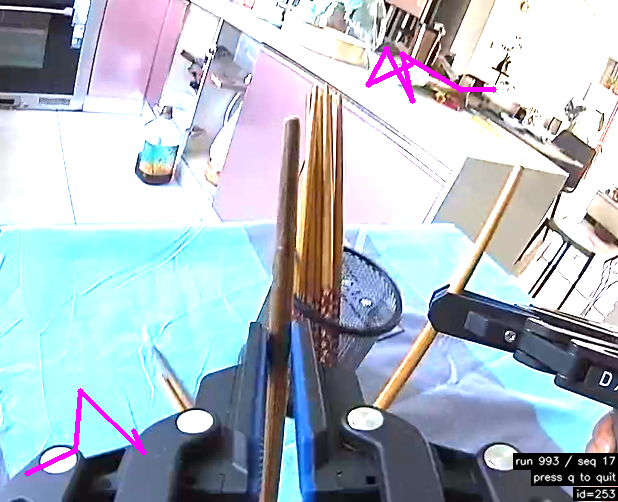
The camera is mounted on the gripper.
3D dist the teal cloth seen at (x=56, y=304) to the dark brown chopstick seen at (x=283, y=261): 0.23 m.
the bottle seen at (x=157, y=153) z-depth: 1.71 m.
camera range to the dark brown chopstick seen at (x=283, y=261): 0.13 m.
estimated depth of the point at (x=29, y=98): 1.86 m.
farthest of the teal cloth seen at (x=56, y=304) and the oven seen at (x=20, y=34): The oven.
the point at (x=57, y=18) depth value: 1.67 m.
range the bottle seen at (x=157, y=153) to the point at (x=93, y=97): 0.76 m.
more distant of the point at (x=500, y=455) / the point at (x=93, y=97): The point at (x=93, y=97).
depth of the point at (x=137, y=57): 2.05 m.
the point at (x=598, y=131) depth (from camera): 5.05 m.
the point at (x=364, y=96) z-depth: 0.95 m.
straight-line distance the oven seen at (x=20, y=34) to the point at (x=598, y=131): 6.49 m.
